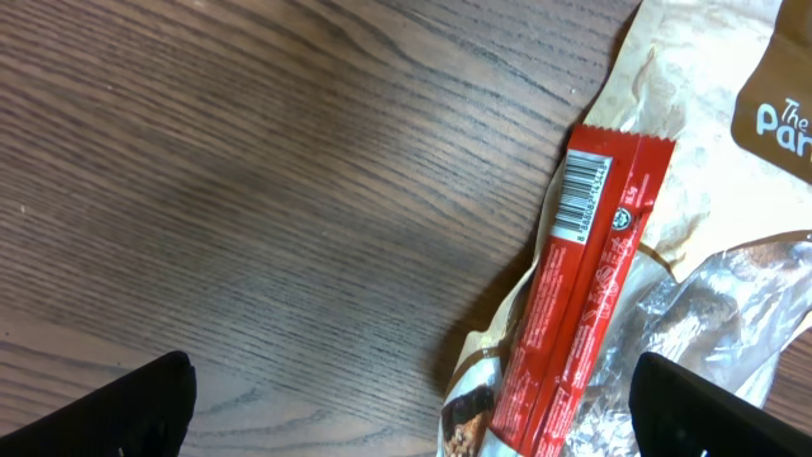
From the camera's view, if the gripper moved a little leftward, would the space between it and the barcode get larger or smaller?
larger
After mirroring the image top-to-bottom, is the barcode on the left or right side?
right
